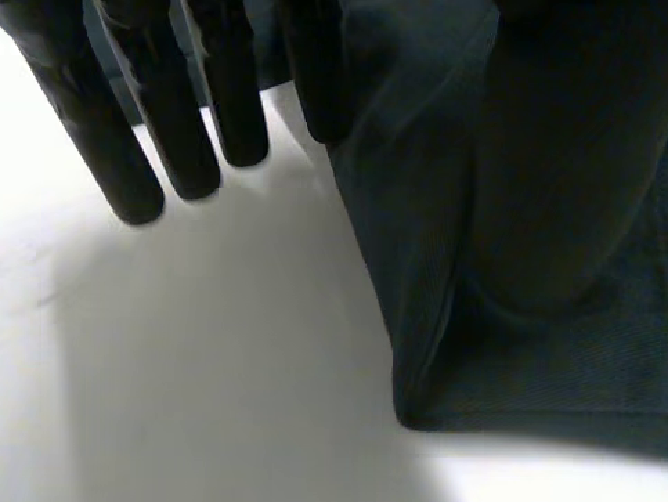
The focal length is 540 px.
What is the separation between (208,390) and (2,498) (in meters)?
0.052

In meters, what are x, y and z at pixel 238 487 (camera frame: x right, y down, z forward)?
(-0.021, 0.052, 0.118)

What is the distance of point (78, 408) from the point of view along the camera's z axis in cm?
13.3

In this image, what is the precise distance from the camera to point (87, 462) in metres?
0.124

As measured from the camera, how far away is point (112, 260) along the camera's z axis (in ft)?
0.558

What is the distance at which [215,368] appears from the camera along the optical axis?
0.139m

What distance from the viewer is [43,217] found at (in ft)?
0.616

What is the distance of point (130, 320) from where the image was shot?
152mm

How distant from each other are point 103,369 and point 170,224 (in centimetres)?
5.6

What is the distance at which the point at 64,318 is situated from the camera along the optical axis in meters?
0.155

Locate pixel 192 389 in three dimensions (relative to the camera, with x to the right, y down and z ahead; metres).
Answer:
(-0.036, 0.035, 0.135)

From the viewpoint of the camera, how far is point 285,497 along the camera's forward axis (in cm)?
11.6

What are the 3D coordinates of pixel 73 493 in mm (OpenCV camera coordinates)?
(-59, 55, 119)

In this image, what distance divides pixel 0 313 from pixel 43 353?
0.025m

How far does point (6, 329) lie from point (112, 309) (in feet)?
0.105

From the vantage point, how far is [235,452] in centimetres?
12.3

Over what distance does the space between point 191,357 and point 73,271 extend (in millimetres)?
56
